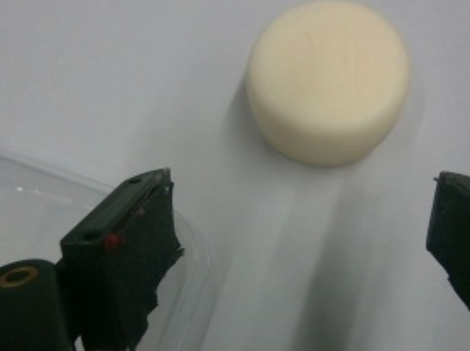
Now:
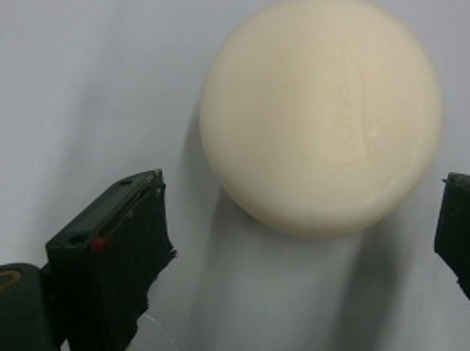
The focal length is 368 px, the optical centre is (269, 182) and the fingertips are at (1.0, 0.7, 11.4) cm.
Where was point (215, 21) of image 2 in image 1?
[261, 24]
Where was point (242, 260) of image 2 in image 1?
[261, 191]
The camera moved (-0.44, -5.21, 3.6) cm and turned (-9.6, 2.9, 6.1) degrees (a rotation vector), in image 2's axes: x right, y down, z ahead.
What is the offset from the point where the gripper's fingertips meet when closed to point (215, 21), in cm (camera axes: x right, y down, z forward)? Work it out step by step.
Match in image 1: (261, 24)
Lens distortion: small
Corrected for the turn = (261, 24) rotated by (9.6, -2.9, -6.1) degrees = (219, -53)
Shift in y = -53 - 21 = -74 px
Pixels from centre = -53 - 182 = -235 px
Depth = (focal length * move down - pixels from centre * move ahead) / shift = (368 * (-5.21) - (-235) * 3.6) / (-74) = (-1917.28 - (-846)) / (-74) = -1071.28 / (-74) = 14.5 cm
Right of the camera = (x - centre x) * depth / focal length = (215 - 269) * 14.5 / 368 = -2.1 cm
Down from the camera = (y - centre y) * depth / focal length = (21 - 182) * 14.5 / 368 = -6.3 cm
From the fingertips = (right, down, depth) - fingertips = (-2.1, -6.3, 14.5) - (1.0, 0.7, 11.4) = (-3.1, -7.0, 3.1) cm
Between the fingers? no
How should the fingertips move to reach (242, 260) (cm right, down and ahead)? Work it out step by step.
Match in image 1: (261, 191)
Lens distortion: small
Corrected for the turn = (261, 191) rotated by (9.6, -2.9, -6.1) degrees = (240, 131)
Shift in y = 131 - 260 = -129 px
Pixels from centre = 131 - 182 = -51 px
Depth = (focal length * move down - pixels from centre * move ahead) / shift = (368 * (-5.21) - (-51) * 3.6) / (-129) = (-1917.28 - (-183.6)) / (-129) = -1733.68 / (-129) = 13.4 cm
Right of the camera = (x - centre x) * depth / focal length = (242 - 269) * 13.4 / 368 = -1.0 cm
Down from the camera = (y - centre y) * depth / focal length = (260 - 182) * 13.4 / 368 = 2.8 cm
From the fingertips = (right, down, depth) - fingertips = (-1.0, 2.8, 13.4) - (1.0, 0.7, 11.4) = (-2.0, 2.1, 2.0) cm
Between the fingers? no
